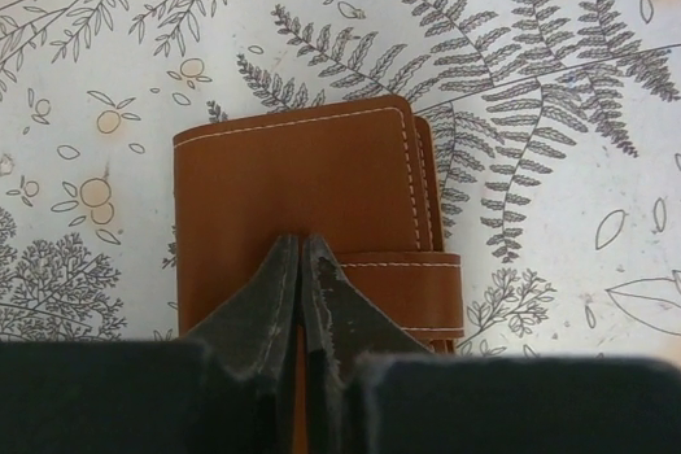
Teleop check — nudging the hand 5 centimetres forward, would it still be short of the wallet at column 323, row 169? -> no
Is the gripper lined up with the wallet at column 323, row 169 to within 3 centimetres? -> yes
